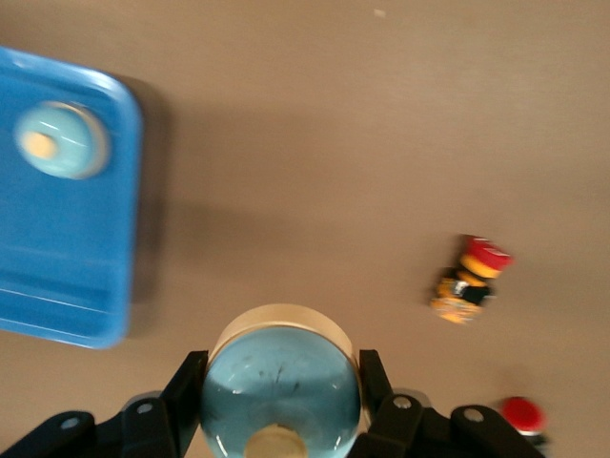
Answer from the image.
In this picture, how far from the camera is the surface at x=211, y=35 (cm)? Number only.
29.6
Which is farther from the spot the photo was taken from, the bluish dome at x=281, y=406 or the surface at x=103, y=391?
surface at x=103, y=391
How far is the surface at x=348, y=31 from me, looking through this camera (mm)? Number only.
291
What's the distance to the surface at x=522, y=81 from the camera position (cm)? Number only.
29.6
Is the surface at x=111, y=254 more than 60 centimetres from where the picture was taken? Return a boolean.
False
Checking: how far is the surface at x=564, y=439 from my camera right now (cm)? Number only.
41.0
